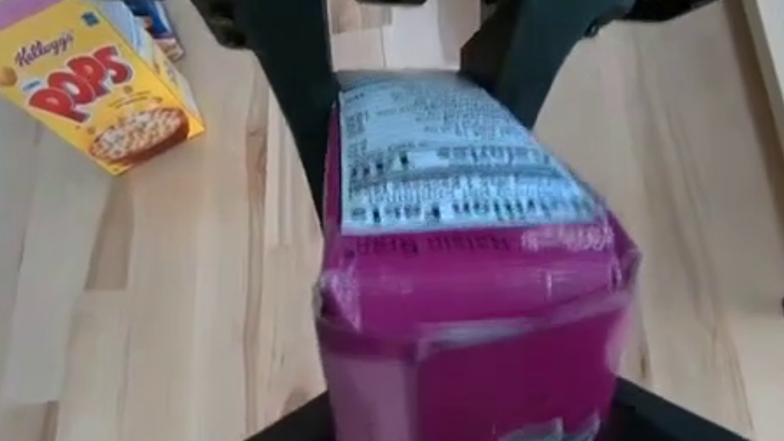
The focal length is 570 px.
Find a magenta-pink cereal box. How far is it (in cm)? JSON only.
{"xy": [478, 259], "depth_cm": 6.4}
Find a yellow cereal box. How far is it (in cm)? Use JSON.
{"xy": [58, 48], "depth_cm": 29.7}
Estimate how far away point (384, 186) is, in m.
0.08
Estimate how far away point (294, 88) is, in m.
0.13
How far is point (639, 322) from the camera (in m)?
0.31
